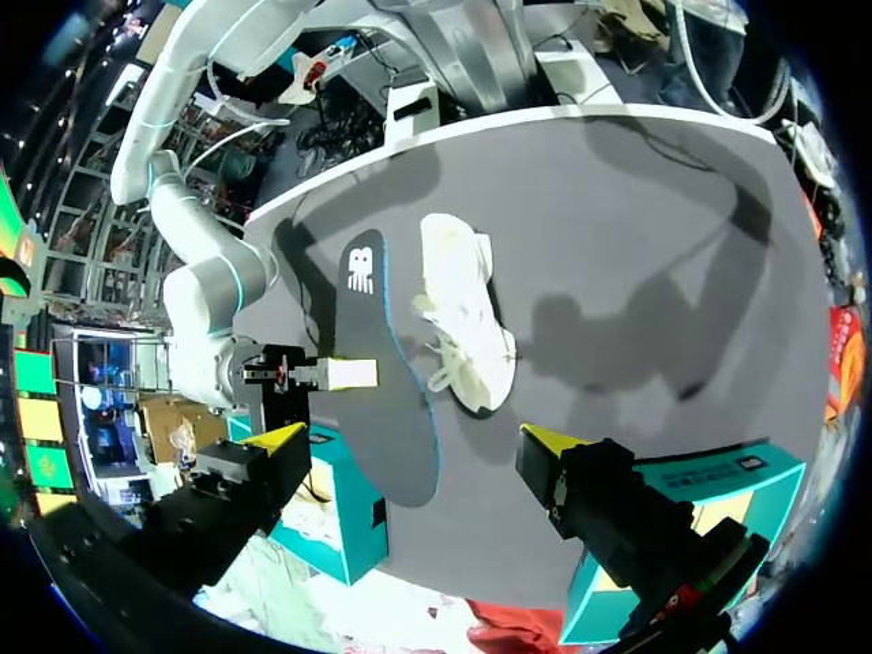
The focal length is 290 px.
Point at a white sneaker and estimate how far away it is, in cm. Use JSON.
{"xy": [477, 348], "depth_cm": 36.7}
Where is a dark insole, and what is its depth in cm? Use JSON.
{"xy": [386, 421], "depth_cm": 22.2}
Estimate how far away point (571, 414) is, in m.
0.374
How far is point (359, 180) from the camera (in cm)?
60.6
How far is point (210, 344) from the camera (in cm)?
29.5
